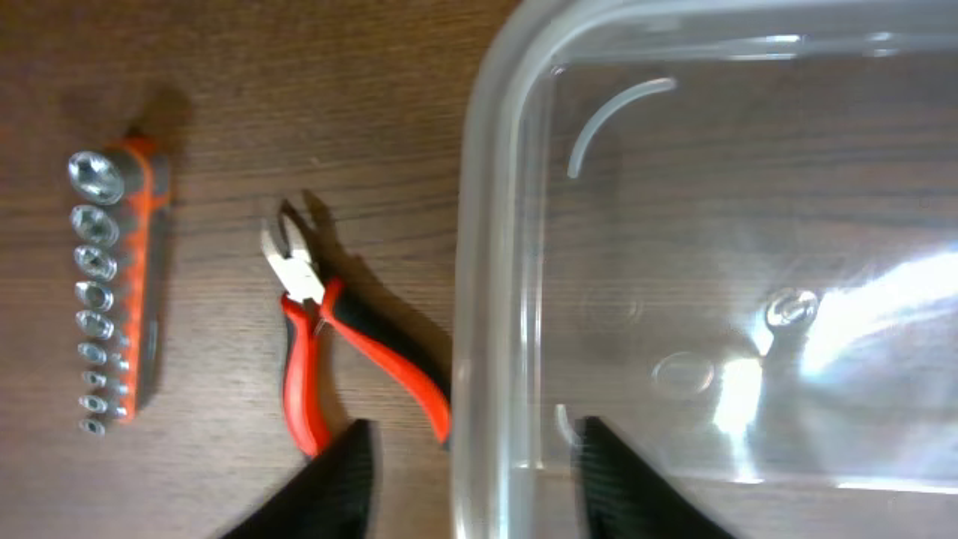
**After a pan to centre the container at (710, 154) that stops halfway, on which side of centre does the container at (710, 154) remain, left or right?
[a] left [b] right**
b

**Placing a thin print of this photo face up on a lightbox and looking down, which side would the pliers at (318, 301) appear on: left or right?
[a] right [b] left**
b

